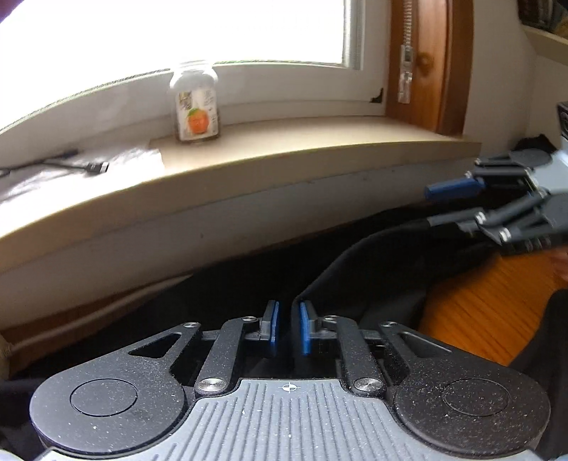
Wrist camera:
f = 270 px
[request] Work out how far the surface at [71, 339] is from the camera's viewpoint. Use a full sentence.
[reply] The camera sees the surface at [71, 339] at a depth of 162 millimeters.
[request] How much farther from the viewer is the surface at [187, 187] than the surface at [375, 406]? Use a full sentence.
[reply] Compared with the surface at [375, 406], the surface at [187, 187] is farther from the lens by 117 millimeters.
[request] How far into the scene is the surface at [371, 338], counting from the camera? Use a full sentence.
[reply] The range from the camera to the surface at [371, 338] is 87 millimeters.
[request] Which one's further back, the surface at [381, 163] or the surface at [77, 289]? Use a full sentence.
[reply] In this photo, of the surface at [381, 163] and the surface at [77, 289], the more distant one is the surface at [381, 163].
[request] the depth at the surface at [142, 185]? Use a full sentence.
[reply] The distance from the camera to the surface at [142, 185] comes out to 150 millimeters.
[request] Taking depth into account, what's the distance between the surface at [142, 185] and the surface at [381, 163]? Use a full sentence.
[reply] The straight-line distance between the surface at [142, 185] and the surface at [381, 163] is 212 millimeters.
